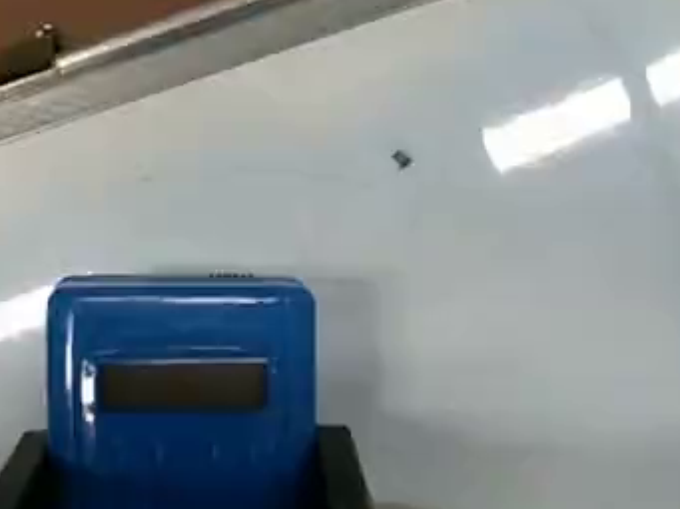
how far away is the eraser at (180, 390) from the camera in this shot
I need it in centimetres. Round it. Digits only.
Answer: 13
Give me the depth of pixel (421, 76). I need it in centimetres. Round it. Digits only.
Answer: 17
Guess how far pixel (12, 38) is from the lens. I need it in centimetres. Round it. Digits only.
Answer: 20
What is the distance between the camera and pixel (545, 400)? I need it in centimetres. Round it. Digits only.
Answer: 17
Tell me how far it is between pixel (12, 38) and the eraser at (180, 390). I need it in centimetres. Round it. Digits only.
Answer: 12
